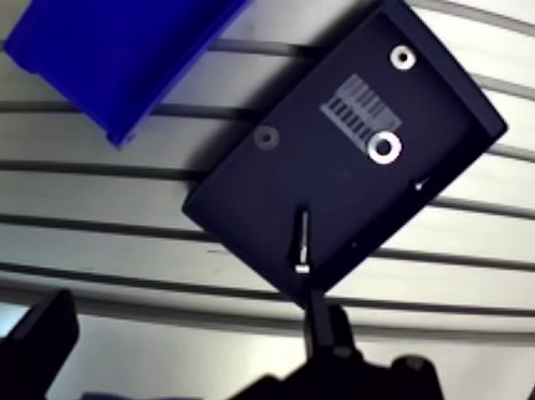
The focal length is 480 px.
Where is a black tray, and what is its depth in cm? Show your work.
Position in the image: (301, 168)
Edges: (285, 97), (408, 220)
Apparent size = √((408 − 285)² + (220 − 97)²) = 174 px
True size ≈ 12.5 cm
Depth = focal length × true size / apparent size = 480 × 12.5 / 174 = 34.5 cm
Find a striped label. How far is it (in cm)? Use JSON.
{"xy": [353, 109], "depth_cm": 32.2}
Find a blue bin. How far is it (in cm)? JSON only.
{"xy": [113, 49], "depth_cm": 30.8}
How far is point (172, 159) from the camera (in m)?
0.347
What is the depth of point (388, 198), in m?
0.352
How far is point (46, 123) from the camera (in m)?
0.333
